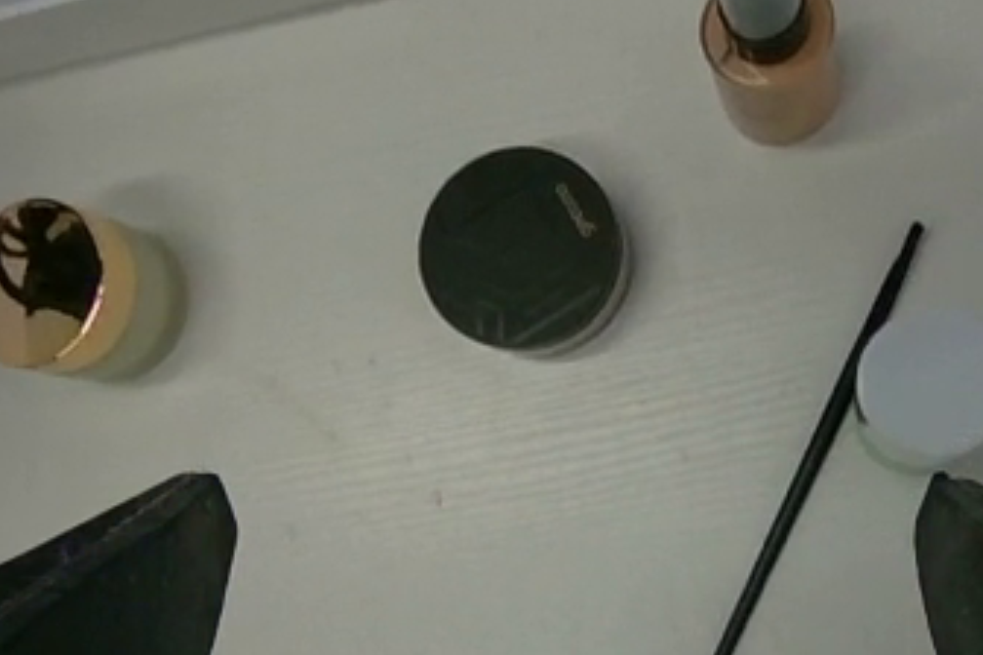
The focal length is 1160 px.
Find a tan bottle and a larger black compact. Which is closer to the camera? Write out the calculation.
Tan bottle: pixel (767, 24), depth ≈ 28.4 cm
Larger black compact: pixel (522, 235), depth ≈ 34.8 cm
Compare the depths: 28.4 < 34.8
Closer: tan bottle
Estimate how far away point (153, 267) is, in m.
0.386
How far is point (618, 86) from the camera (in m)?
0.372
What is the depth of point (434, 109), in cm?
38.7
